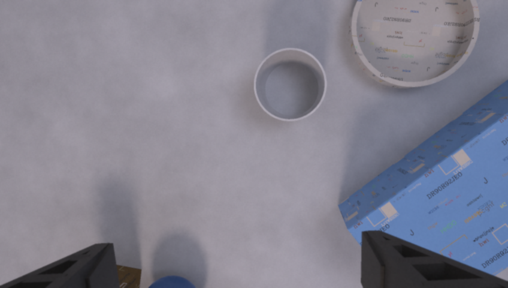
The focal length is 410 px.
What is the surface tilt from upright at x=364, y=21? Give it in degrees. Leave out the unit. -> 90
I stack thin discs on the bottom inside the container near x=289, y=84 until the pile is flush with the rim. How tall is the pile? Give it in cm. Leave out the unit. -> 5.4
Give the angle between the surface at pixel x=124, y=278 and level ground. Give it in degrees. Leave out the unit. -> 90
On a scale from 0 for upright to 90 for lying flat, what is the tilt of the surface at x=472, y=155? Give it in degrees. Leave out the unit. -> 90
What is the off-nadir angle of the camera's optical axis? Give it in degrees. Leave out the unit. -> 8
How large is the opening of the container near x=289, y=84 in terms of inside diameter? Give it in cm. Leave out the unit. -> 5.5
